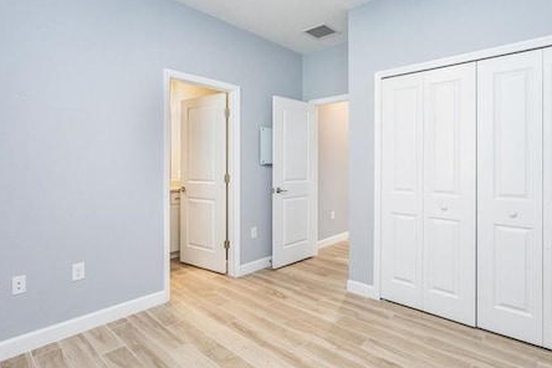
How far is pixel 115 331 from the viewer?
8.04 feet

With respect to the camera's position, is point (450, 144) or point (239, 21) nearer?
point (450, 144)

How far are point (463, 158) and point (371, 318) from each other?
147cm

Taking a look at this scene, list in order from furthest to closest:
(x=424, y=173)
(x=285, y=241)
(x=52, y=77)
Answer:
(x=285, y=241), (x=424, y=173), (x=52, y=77)

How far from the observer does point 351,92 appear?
3.06 m

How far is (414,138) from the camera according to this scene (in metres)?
2.72

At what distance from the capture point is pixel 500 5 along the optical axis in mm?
2245

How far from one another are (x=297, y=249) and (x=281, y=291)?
0.97 m

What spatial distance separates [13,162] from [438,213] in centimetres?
313

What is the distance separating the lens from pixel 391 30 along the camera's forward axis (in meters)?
2.78

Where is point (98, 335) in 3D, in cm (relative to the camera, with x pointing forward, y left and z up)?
(240, 130, -110)

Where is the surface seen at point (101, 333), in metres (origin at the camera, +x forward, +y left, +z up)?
(2.41, 1.29, -1.10)

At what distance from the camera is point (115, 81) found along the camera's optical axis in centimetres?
253

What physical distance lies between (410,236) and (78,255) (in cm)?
266

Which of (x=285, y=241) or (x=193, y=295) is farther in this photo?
(x=285, y=241)

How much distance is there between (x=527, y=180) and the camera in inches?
87.2

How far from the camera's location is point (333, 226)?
5.02 meters

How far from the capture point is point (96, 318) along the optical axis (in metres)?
2.51

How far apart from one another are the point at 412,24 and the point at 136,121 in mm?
2495

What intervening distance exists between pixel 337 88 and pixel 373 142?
1.35m

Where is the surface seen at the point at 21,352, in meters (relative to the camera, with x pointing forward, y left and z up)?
(2.15, 1.67, -1.10)

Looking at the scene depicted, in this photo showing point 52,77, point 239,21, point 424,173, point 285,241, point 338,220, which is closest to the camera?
point 52,77

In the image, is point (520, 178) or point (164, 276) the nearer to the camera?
point (520, 178)
